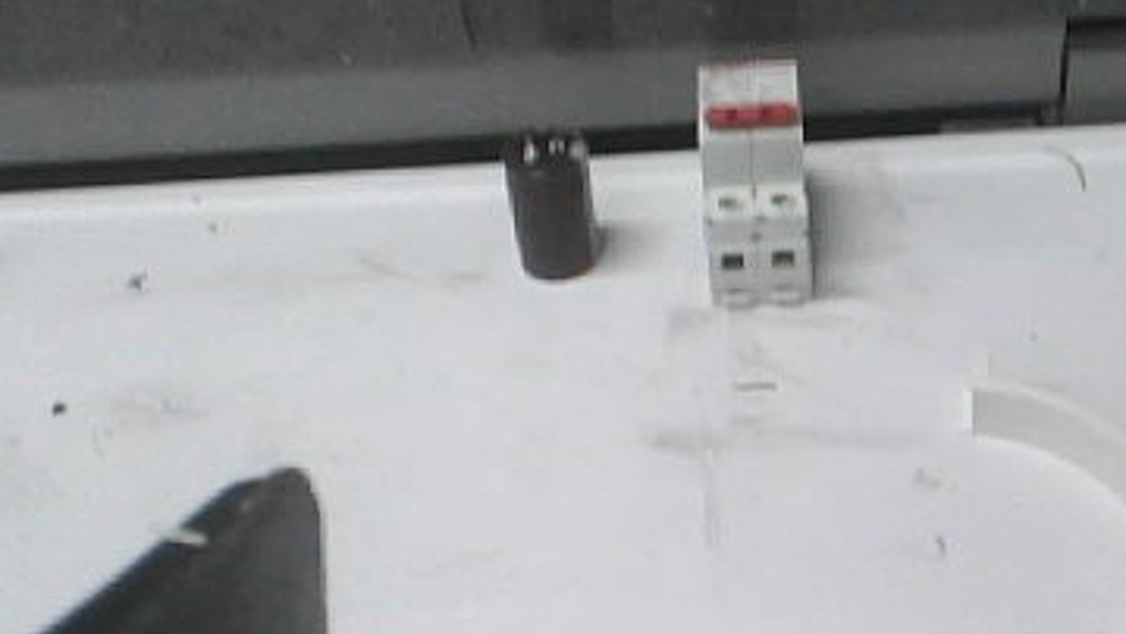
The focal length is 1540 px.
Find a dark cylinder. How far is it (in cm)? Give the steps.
Pixel: (544, 158)
Edge pixels: (543, 134), (556, 278)
Size in pixels = sqrt((556 - 543)**2 + (278 - 134)**2) = 145 px
Actual size ~ 5.4 cm
Distance = focal length * actual size / size in pixels = 1540 * 5.4 / 145 = 57.4 cm
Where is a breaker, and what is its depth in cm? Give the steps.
Pixel: (751, 111)
Edge pixels: (746, 65), (761, 300)
Size in pixels = sqrt((761 - 746)**2 + (300 - 65)**2) = 235 px
Actual size ~ 8.1 cm
Distance = focal length * actual size / size in pixels = 1540 * 8.1 / 235 = 53.1 cm
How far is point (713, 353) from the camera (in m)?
0.523
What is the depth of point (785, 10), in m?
0.570
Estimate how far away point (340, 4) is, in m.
0.562
